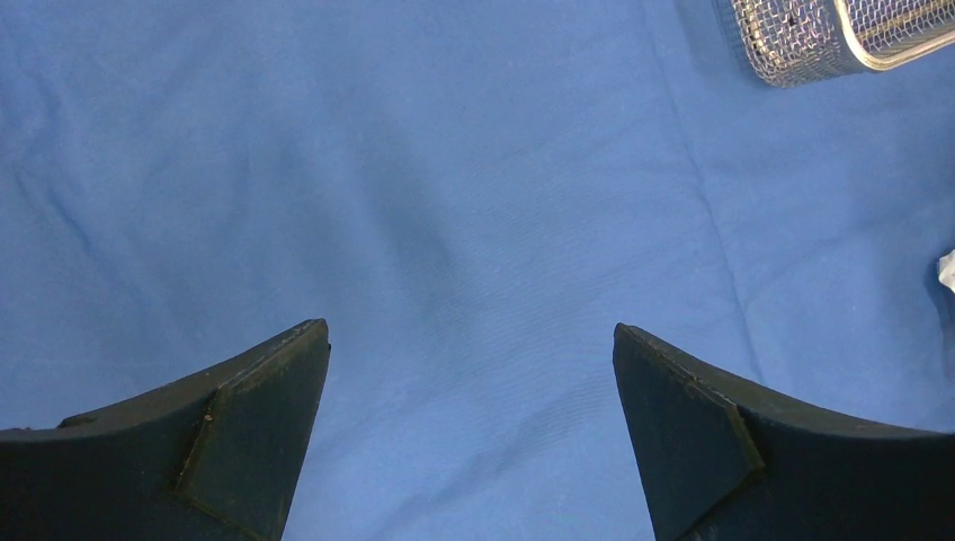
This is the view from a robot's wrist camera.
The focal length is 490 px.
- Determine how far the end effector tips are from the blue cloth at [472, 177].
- Something like 133 millimeters.
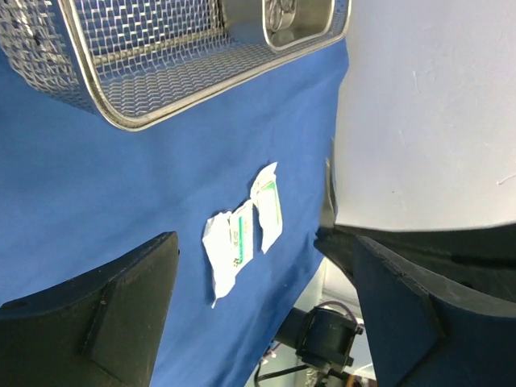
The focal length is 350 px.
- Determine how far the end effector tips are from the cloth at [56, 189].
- Something like 135 millimeters.
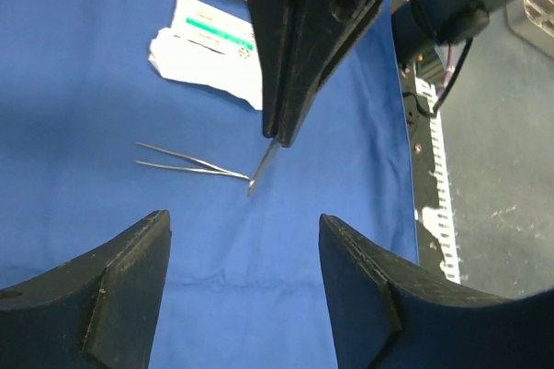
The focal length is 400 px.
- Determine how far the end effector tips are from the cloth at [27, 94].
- Something like 226 millimeters.
